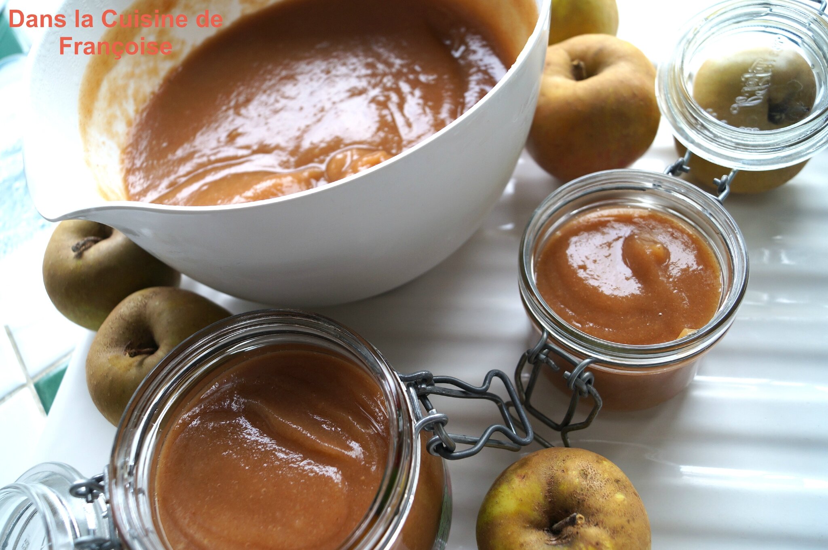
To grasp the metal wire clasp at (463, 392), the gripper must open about 3.8 centimeters.
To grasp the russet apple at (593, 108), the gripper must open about 7.4 centimeters.
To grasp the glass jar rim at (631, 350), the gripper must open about 9.5 centimeters.
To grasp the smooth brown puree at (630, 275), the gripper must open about 8.0 centimeters.
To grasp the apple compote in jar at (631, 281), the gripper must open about 9.7 centimeters.
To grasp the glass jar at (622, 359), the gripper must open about 10.1 centimeters.
